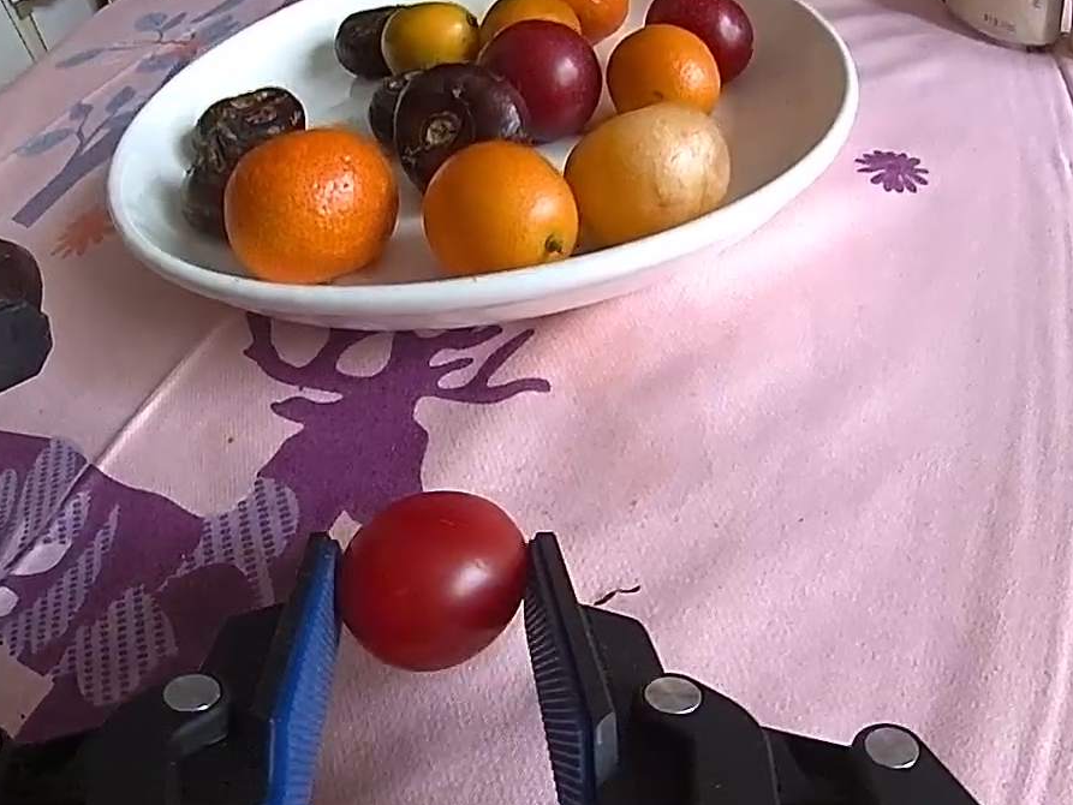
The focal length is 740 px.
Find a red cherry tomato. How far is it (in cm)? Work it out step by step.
Location: (434, 578)
Opposite edges: (364, 648), (503, 509)
Apparent size = sqrt((503 - 364)^2 + (648 - 509)^2) = 197 px
Physical size ≈ 3.2 cm
Depth = focal length * physical size / apparent size = 740 * 3.2 / 197 = 12.0 cm
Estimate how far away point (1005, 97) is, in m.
0.216
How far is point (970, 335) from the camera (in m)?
0.153
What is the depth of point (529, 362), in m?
0.179
